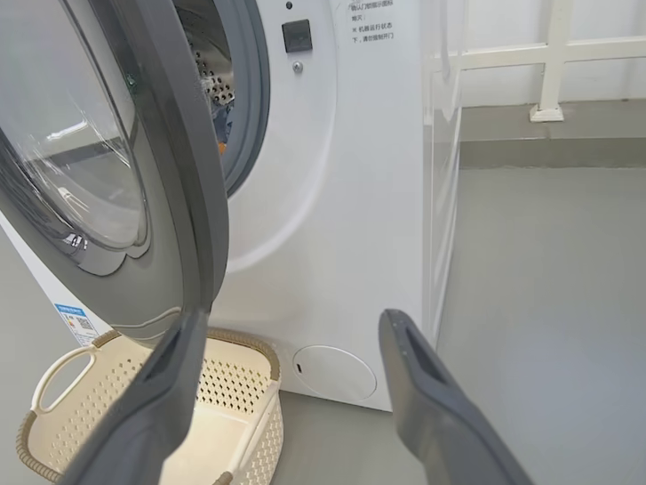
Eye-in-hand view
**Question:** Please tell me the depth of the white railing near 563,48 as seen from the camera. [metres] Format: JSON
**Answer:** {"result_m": 0.959}

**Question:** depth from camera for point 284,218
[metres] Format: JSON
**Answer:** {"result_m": 0.431}

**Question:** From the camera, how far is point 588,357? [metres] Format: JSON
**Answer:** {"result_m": 0.591}

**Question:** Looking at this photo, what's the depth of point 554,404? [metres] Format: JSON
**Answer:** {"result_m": 0.537}

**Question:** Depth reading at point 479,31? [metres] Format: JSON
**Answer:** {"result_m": 1.007}

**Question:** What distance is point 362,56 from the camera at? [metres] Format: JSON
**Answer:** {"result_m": 0.320}

